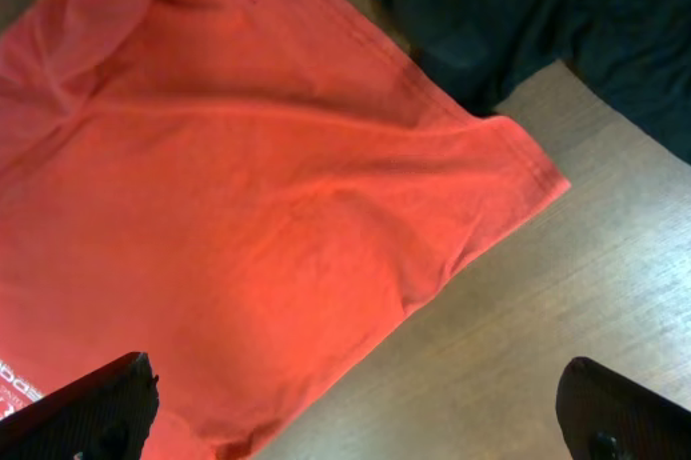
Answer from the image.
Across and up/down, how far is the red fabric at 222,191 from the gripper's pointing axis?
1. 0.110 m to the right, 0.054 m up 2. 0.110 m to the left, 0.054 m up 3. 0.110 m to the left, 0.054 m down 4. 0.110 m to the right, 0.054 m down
3. 0.110 m to the left, 0.054 m down
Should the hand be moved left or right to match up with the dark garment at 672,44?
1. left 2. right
2. right
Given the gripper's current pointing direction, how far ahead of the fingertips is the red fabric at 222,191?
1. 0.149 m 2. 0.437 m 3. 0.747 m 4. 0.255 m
4. 0.255 m
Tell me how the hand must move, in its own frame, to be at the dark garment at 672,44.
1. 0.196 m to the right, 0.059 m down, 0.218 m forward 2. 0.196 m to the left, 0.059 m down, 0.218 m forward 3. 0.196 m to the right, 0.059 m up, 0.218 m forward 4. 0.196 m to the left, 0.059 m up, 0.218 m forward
3. 0.196 m to the right, 0.059 m up, 0.218 m forward
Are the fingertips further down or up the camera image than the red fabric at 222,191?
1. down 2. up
1. down
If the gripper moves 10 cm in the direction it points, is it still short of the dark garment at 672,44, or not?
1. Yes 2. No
1. Yes
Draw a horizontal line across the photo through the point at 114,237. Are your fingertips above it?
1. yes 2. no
2. no
